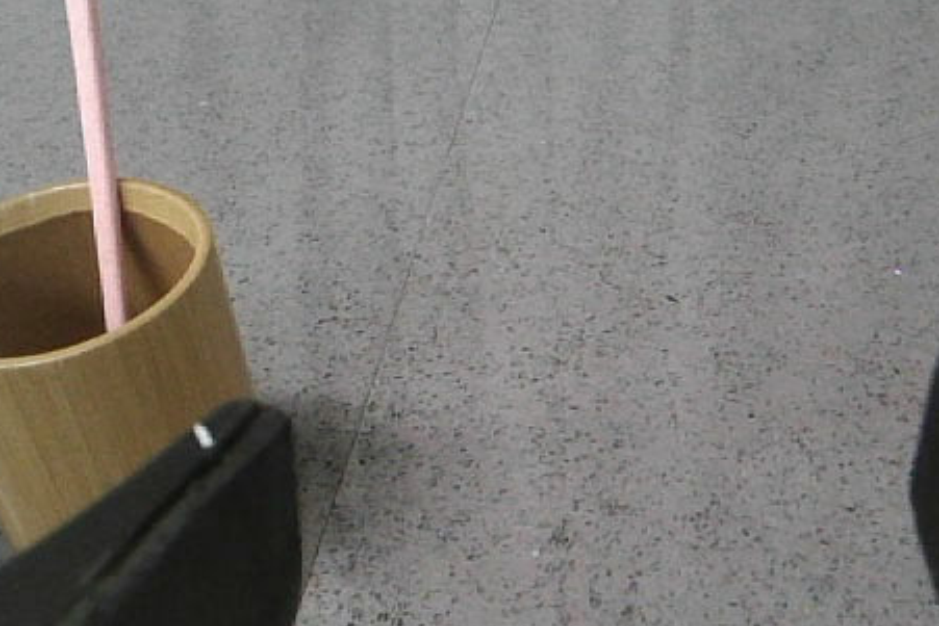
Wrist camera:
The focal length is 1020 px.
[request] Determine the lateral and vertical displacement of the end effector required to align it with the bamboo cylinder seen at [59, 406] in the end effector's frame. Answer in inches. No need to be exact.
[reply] left by 5 in, down by 3 in
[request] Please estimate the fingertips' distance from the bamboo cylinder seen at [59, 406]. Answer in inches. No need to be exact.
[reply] ~8 in
